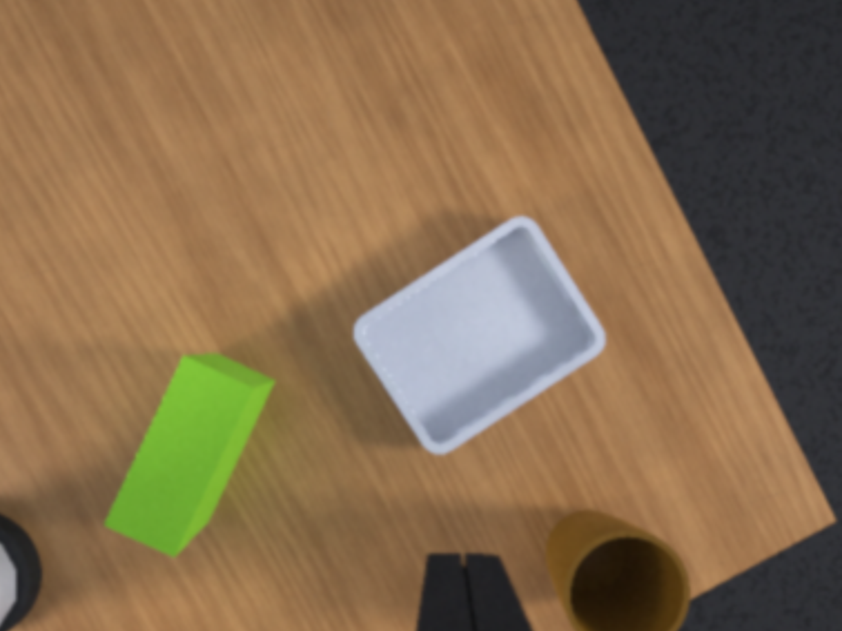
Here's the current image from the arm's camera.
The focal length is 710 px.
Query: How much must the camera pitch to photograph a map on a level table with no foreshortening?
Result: 3 deg.
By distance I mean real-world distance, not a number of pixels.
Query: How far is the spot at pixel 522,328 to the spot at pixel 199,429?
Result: 22 centimetres.
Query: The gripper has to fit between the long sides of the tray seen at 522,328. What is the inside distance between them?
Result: 9 centimetres.
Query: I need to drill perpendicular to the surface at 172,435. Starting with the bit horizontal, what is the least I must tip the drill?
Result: 90 deg.
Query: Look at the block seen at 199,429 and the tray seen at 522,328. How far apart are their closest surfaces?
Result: 6 centimetres.
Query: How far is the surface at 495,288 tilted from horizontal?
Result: 0 deg.
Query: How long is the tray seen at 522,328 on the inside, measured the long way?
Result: 13 centimetres.
